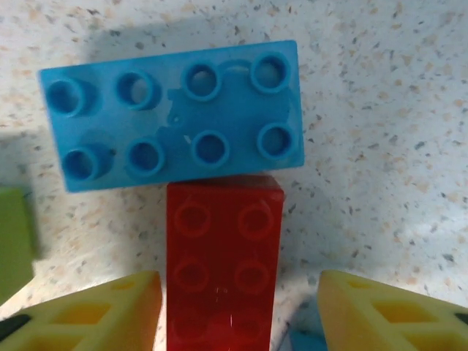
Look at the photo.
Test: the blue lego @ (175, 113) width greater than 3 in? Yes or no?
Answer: No.
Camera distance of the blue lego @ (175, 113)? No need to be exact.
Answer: Around 7 cm.
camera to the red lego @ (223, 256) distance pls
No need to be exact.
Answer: Around 8 cm.
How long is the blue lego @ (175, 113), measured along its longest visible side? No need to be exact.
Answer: Around 6 cm.
